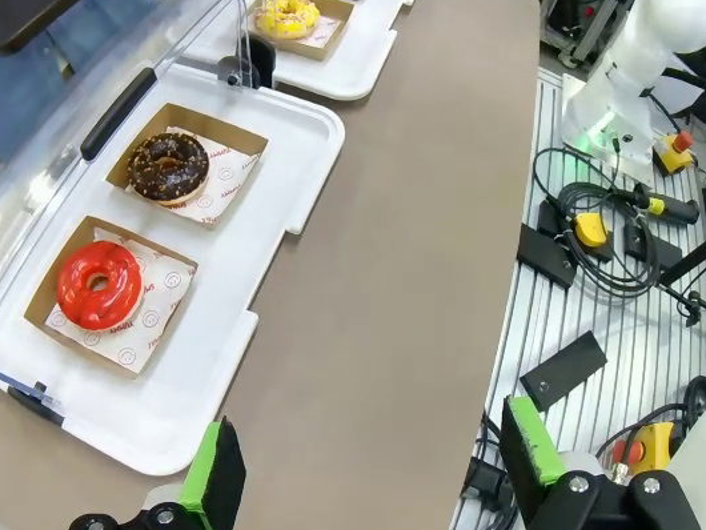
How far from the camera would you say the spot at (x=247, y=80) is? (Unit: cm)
55.8 centimeters
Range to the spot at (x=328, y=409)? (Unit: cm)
44.6 centimeters
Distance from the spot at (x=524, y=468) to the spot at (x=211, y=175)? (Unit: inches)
19.3 inches
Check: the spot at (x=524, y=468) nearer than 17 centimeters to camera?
yes
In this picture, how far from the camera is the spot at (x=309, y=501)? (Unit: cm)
40.5 centimeters
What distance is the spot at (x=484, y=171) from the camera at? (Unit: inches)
24.0 inches
